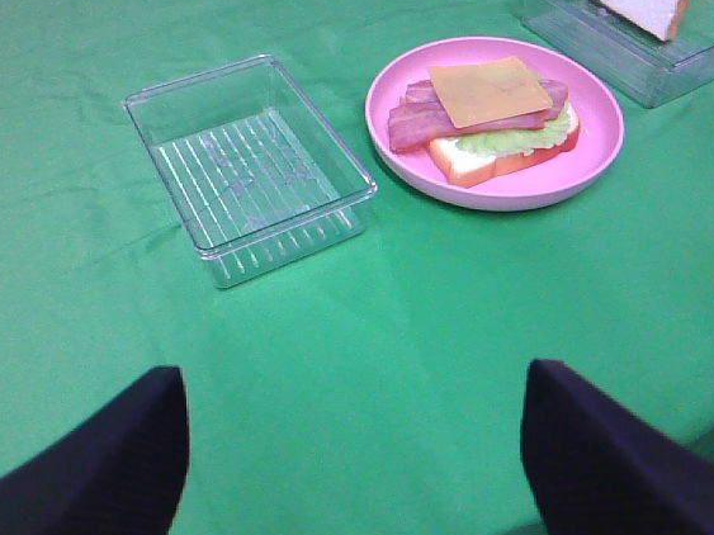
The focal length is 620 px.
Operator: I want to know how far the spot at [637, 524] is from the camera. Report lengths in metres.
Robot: 0.081 metres
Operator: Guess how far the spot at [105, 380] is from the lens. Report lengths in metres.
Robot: 0.398 metres
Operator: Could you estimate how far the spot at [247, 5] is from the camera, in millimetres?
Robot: 681 millimetres
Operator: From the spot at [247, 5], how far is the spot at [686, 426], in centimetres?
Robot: 58.0 centimetres
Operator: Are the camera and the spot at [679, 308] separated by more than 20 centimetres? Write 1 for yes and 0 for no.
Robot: 1
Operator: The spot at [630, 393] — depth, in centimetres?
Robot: 39.4 centimetres
